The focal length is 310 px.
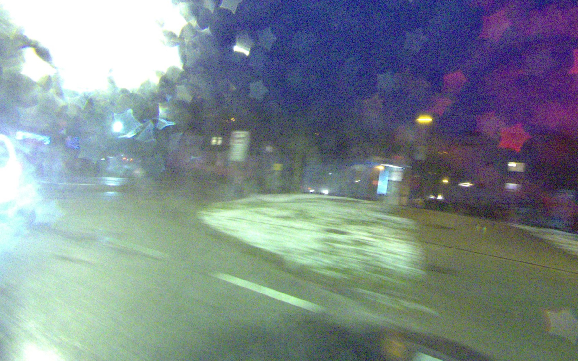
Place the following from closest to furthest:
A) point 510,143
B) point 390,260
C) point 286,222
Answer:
point 390,260, point 286,222, point 510,143

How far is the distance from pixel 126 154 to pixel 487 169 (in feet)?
209

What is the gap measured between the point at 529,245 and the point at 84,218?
13774 millimetres

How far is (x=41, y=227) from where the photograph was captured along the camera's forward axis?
6.41 meters

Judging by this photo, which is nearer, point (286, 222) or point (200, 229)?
point (200, 229)

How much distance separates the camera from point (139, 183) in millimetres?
20126

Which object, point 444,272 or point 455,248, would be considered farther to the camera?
point 455,248

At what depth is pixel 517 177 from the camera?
41894mm

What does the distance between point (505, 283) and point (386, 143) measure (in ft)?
250

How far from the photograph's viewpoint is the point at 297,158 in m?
28.8

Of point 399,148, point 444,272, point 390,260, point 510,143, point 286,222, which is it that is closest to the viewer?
point 444,272

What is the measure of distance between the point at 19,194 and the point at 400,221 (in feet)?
39.8

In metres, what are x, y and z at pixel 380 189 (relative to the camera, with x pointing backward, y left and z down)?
(-18.29, -5.36, 0.52)

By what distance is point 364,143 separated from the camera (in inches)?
3058

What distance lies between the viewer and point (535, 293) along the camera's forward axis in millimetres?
5553

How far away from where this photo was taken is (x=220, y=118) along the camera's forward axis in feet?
51.9

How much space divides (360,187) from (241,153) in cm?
999

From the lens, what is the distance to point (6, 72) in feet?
114

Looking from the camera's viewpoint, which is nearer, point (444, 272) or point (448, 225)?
point (444, 272)

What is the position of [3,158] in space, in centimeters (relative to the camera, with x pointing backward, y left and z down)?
(-550, 505, -36)

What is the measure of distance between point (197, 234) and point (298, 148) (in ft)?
55.2

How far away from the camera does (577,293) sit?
5727 mm

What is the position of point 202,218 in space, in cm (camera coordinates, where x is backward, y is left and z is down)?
(-1120, 313, 132)
